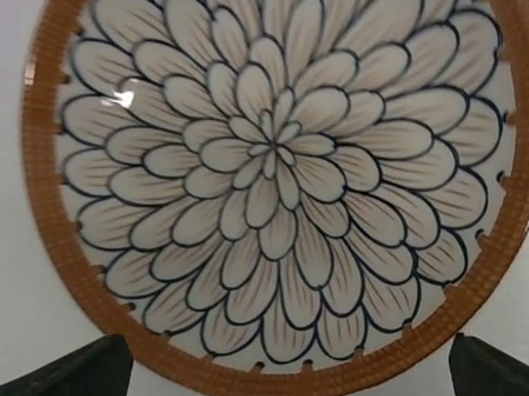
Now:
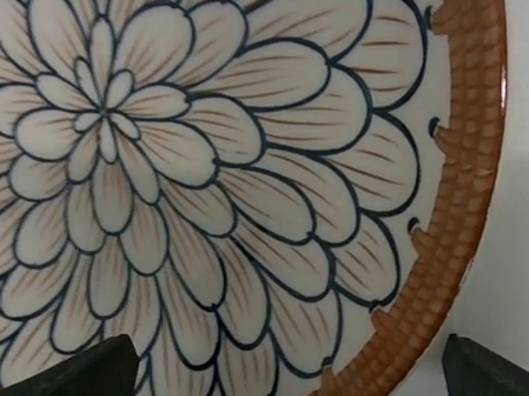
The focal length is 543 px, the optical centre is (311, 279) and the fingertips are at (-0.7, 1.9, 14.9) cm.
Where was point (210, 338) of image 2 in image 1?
[313, 309]
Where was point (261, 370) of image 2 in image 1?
[353, 330]
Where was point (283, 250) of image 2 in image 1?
[380, 251]
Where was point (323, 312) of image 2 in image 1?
[406, 291]
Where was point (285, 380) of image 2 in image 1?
[372, 335]
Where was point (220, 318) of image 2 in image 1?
[323, 295]
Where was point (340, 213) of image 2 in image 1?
[426, 228]
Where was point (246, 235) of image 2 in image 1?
[355, 239]
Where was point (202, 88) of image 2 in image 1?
[346, 140]
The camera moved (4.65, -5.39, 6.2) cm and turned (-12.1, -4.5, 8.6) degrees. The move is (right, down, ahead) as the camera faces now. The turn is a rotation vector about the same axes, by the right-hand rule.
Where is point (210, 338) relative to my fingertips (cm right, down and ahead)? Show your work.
In image 1: (313, 309)
Lens distortion: small
Corrected for the turn = (313, 309) rotated by (12.1, 4.5, -8.6) degrees = (352, 190)
Parallax in y = 190 − 338 = -148 px
Pixels from centre = 190 − 279 = -89 px
Depth = (focal length × move down − pixels from centre × move ahead) / parallax = (543 × (-5.39) − (-89) × 6.2) / (-148) = (-2926.77 − (-551.8)) / (-148) = -2374.97 / (-148) = 16.0 cm
Right of the camera = (x − centre x) × depth / focal length = (210 − 311) × 16.0 / 543 = -3.0 cm
Down from the camera = (y − centre y) × depth / focal length = (338 − 279) × 16.0 / 543 = 1.7 cm
From the fingertips = (right, down, depth) − fingertips = (-3.0, 1.7, 16.0) − (-0.7, 1.9, 14.9) = (-2.3, -0.2, 1.1) cm
Would the fingertips close on that exact spot? maybe
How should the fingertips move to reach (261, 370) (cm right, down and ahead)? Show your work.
In image 1: (353, 330)
Lens distortion: small
Corrected for the turn = (353, 330) rotated by (12.1, 4.5, -8.6) degrees = (395, 205)
Parallax in y = 205 − 370 = -165 px
Pixels from centre = 205 − 279 = -74 px
Depth = (focal length × move down − pixels from centre × move ahead) / parallax = (543 × (-5.39) − (-74) × 6.2) / (-165) = (-2926.77 − (-458.8)) / (-165) = -2467.97 / (-165) = 15.0 cm
Right of the camera = (x − centre x) × depth / focal length = (261 − 311) × 15.0 / 543 = -1.4 cm
Down from the camera = (y − centre y) × depth / focal length = (370 − 279) × 15.0 / 543 = 2.5 cm
From the fingertips = (right, down, depth) − fingertips = (-1.4, 2.5, 15.0) − (-0.7, 1.9, 14.9) = (-0.7, 0.6, 0.1) cm
Would the fingertips close on that exact spot? yes
